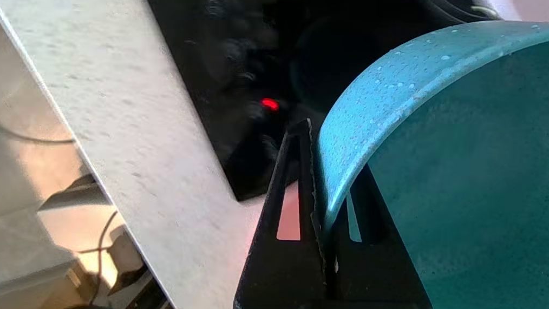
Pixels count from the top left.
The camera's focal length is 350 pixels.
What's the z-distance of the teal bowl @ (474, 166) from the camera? 6.7 inches
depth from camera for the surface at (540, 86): 5.5 inches
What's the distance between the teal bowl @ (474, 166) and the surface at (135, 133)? 9.7 inches
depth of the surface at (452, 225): 7.1 inches
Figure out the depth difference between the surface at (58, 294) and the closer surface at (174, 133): 35.9 inches
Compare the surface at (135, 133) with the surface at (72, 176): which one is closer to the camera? the surface at (135, 133)
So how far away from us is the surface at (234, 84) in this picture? 10.9 inches
